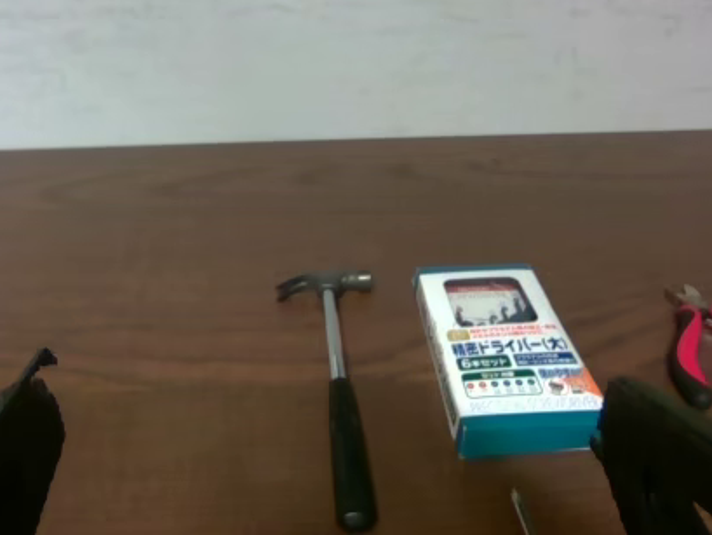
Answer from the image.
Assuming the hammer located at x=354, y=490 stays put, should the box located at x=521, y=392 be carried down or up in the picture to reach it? down
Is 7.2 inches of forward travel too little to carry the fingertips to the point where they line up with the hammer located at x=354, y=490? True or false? False.
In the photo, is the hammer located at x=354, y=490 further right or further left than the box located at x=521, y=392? left
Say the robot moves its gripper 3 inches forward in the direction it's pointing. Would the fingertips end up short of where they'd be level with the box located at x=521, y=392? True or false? True.
